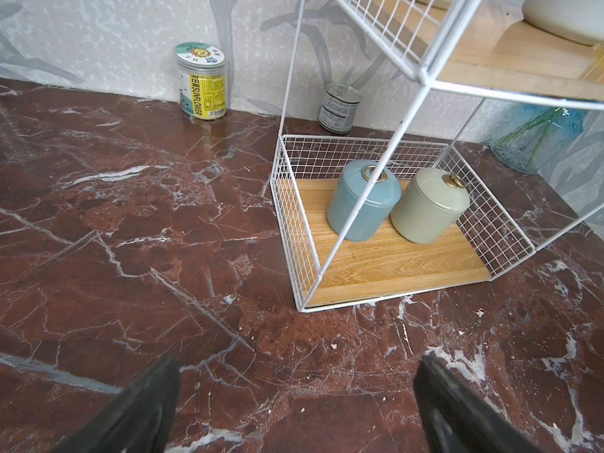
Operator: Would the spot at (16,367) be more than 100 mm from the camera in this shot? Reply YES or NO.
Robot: YES.
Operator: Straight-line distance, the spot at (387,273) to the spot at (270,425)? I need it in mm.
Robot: Roughly 208 mm.
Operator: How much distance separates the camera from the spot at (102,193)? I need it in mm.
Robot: Roughly 316 mm.
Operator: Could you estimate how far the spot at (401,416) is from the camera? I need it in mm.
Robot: Roughly 253 mm.
